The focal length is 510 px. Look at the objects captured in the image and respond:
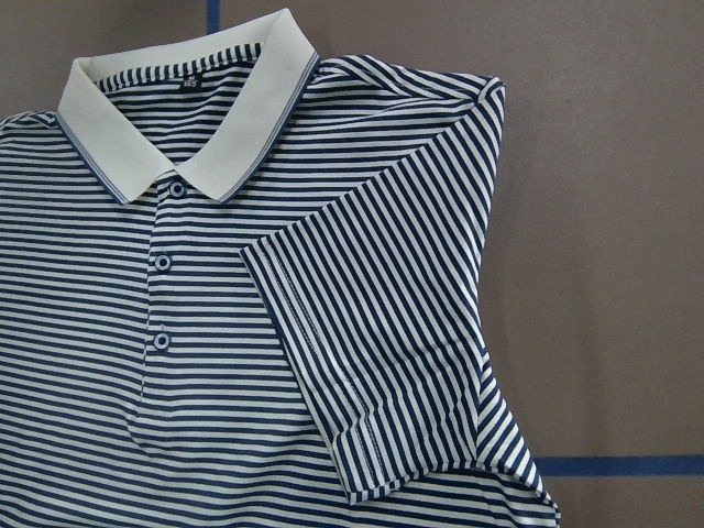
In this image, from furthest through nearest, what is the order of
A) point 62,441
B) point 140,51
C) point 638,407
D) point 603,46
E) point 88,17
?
point 88,17, point 140,51, point 62,441, point 603,46, point 638,407

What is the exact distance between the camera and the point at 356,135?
12.38 inches

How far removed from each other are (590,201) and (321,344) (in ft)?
0.56

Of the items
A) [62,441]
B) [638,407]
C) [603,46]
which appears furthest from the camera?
[62,441]

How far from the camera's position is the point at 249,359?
1.013 ft

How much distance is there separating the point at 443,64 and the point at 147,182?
206mm

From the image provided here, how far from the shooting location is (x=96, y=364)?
32.9cm

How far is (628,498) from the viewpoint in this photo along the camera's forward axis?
258 millimetres

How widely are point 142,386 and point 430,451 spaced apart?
18.1cm

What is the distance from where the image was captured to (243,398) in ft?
1.00

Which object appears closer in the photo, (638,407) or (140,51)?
(638,407)

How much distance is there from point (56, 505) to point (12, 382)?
0.282ft

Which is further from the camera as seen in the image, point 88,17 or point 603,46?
point 88,17

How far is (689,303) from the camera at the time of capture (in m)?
0.27

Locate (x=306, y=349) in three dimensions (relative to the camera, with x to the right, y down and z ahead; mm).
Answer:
(-28, 51, 298)

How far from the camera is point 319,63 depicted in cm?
32.8

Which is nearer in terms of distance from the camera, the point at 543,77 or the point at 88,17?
the point at 543,77

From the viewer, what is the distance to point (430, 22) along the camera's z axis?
1.060ft

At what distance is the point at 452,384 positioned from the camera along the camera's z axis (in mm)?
277

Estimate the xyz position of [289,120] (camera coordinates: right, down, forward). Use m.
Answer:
(-0.041, -0.092, 0.331)

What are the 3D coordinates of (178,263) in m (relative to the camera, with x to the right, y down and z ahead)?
(-0.111, 0.001, 0.324)

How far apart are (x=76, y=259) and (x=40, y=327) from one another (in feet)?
0.17

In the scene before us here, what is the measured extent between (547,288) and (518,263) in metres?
0.02
